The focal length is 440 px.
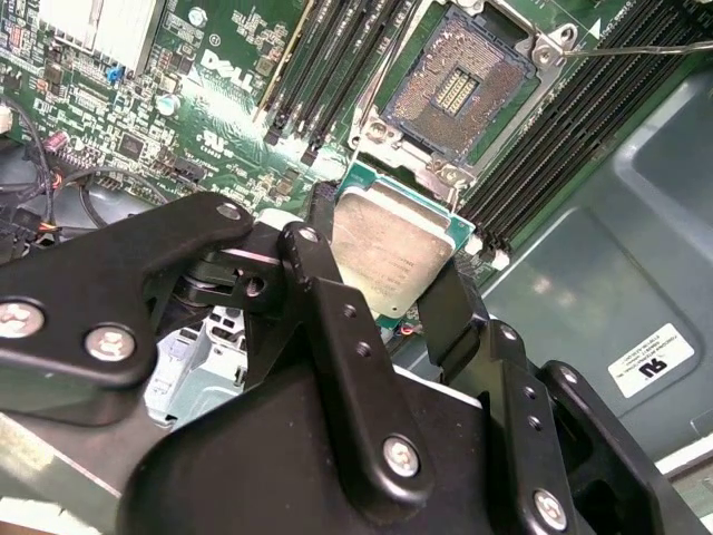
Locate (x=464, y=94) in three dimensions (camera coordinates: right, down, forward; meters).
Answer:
(0.054, -0.084, 0.216)

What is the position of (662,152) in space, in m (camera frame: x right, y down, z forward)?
(0.149, -0.054, 0.212)

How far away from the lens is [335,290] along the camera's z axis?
93 millimetres

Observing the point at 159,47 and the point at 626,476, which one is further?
the point at 159,47

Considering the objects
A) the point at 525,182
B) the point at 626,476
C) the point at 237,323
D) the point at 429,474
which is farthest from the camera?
the point at 237,323

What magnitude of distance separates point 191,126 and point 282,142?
0.160ft

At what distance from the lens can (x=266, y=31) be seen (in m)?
0.204

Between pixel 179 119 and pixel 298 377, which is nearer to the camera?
pixel 298 377

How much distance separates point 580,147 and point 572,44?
0.053m

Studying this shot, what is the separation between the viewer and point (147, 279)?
78mm

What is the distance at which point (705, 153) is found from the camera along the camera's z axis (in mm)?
191

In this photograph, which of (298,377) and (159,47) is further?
(159,47)

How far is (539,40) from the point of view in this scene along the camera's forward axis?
19.9cm

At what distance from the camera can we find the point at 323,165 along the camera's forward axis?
0.241m

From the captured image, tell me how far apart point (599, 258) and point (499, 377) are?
0.478 feet

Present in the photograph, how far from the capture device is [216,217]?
0.103 m

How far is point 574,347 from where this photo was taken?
0.663 ft

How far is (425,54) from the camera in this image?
205 mm

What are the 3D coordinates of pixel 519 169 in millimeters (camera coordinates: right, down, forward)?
(89, -51, 237)

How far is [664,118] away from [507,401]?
205 mm

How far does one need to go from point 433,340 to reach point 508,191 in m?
0.133

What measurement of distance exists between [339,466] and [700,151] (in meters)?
0.218

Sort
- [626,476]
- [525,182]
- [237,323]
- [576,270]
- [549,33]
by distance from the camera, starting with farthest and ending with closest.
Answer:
[237,323]
[525,182]
[576,270]
[549,33]
[626,476]
